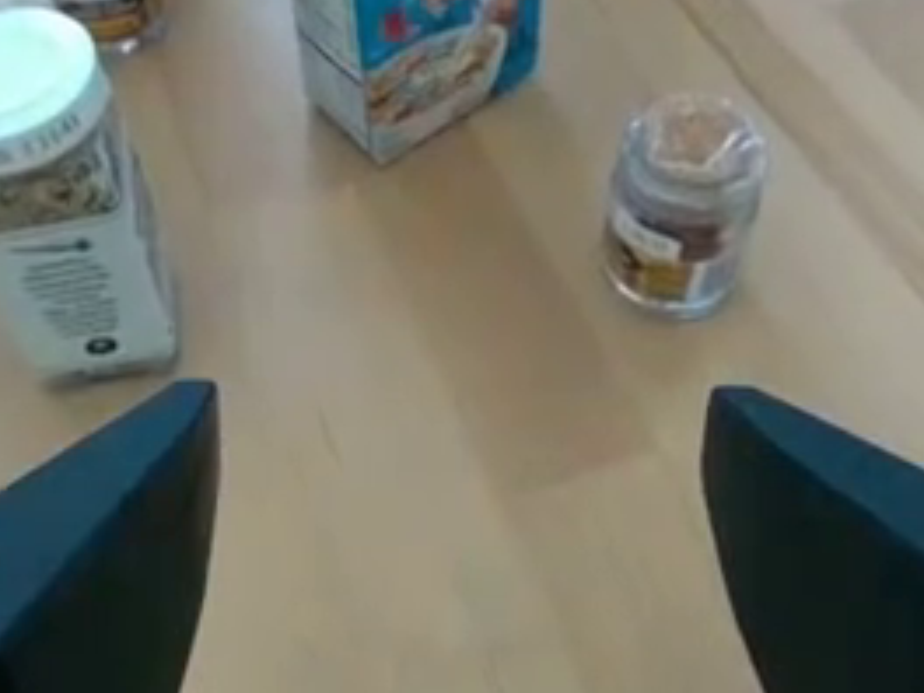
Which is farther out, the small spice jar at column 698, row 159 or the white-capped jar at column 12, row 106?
small spice jar
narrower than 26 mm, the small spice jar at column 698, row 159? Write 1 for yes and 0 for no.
0
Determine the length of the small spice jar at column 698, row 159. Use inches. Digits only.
2.5
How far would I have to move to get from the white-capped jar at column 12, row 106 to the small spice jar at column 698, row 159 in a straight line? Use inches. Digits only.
6.9
